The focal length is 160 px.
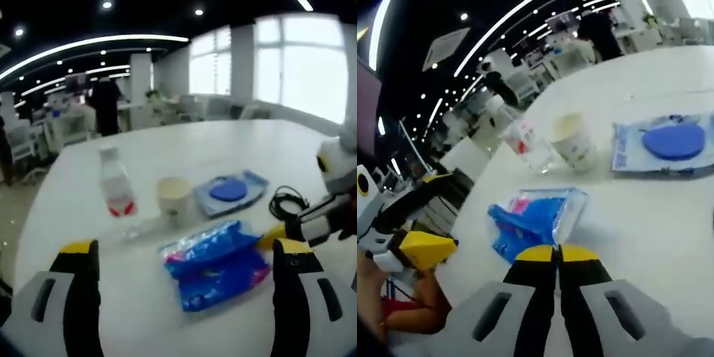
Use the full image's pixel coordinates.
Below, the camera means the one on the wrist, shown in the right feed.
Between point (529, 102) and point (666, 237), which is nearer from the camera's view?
point (666, 237)

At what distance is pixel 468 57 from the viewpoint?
3422 mm

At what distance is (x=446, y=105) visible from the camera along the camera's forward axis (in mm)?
4130

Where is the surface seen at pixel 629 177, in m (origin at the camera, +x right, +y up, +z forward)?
(0.128, 0.001, 0.190)

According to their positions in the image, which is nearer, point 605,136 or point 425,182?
point 425,182

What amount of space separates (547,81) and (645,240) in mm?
3560

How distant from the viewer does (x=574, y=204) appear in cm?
14.2

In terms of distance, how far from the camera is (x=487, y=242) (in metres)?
0.296

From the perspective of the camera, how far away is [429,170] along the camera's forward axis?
0.484 m

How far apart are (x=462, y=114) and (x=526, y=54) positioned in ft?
9.544

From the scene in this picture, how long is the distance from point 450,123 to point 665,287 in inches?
219.17

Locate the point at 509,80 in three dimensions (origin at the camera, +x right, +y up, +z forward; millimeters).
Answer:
(-510, 1728, 2405)

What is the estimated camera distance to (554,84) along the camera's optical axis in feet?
2.755

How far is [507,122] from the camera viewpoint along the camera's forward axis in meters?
0.251

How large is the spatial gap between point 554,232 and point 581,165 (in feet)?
0.468

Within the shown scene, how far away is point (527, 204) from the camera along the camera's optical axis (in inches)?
6.58

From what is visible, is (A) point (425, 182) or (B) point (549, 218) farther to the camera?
(A) point (425, 182)
